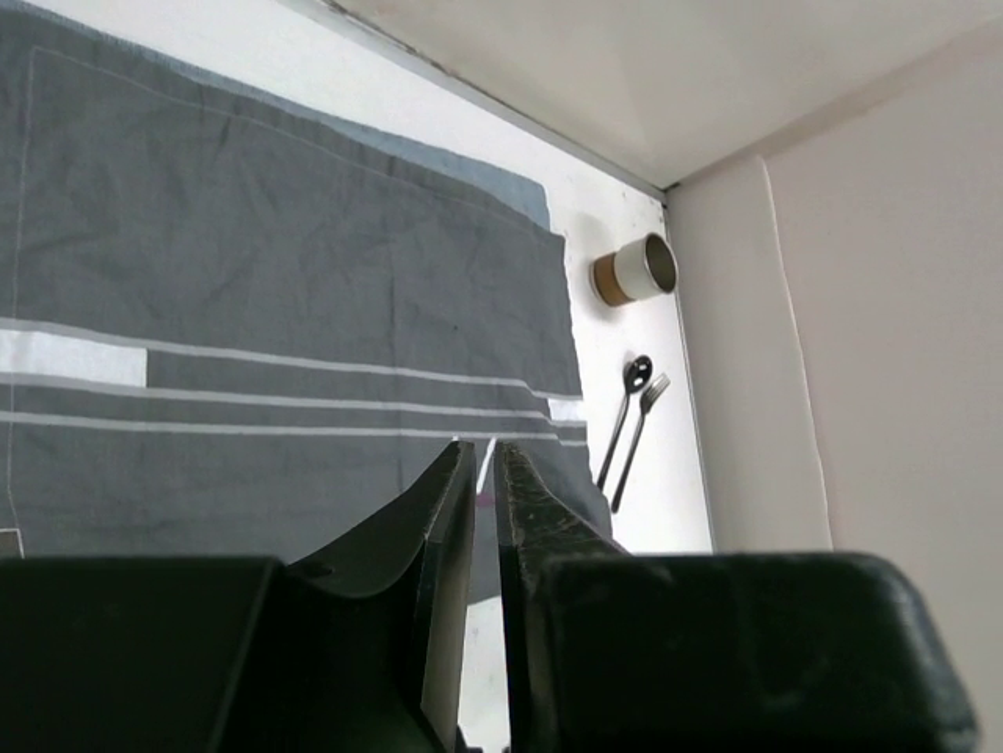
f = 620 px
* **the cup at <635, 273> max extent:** 106 mm.
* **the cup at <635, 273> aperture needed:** 66 mm.
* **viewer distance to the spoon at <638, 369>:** 795 mm.
